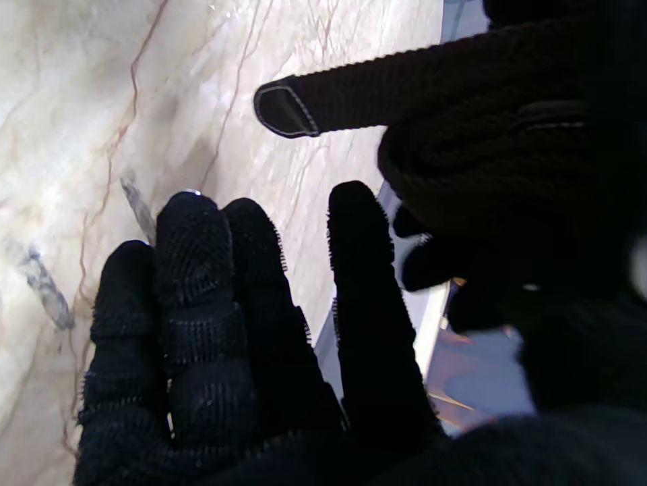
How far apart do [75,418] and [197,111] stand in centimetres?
16.6

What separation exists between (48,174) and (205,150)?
0.091 metres

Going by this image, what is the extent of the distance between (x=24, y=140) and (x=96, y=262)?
58mm

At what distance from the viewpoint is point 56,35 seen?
124 millimetres

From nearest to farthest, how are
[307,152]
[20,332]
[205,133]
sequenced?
[20,332]
[205,133]
[307,152]

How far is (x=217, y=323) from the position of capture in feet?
0.271

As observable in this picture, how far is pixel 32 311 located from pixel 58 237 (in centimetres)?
3.1

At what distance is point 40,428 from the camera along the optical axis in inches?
5.82

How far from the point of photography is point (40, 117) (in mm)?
125

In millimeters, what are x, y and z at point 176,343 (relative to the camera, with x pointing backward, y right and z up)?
(-80, -33, -23)

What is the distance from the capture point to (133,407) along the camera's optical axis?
0.261ft

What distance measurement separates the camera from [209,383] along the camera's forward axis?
3.09 inches

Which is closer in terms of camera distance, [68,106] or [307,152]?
[68,106]

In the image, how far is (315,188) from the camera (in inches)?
14.69

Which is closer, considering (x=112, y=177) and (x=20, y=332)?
(x=20, y=332)

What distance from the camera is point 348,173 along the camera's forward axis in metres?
0.457

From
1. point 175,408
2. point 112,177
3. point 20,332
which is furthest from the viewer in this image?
point 112,177

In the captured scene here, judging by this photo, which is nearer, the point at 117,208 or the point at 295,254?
the point at 117,208

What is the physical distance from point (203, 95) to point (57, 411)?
171 millimetres

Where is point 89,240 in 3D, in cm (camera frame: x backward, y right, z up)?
(-15.3, -10.2, 0.1)

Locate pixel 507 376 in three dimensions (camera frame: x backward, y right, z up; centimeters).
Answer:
(-38.7, 18.5, -13.5)

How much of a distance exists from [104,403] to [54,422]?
0.108 metres

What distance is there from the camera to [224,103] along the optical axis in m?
0.217
